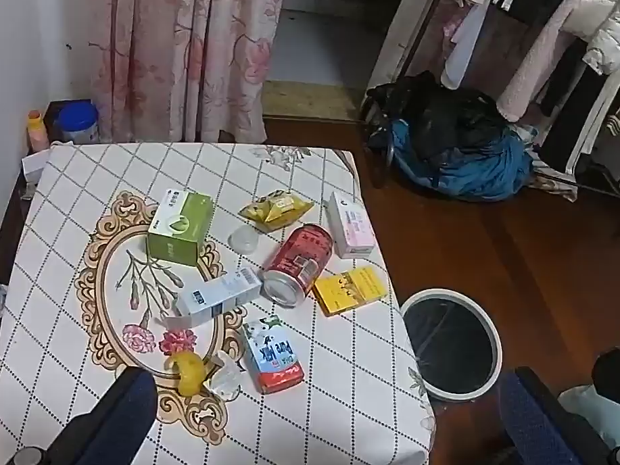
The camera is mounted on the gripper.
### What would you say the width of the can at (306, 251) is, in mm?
Maybe 61 millimeters.

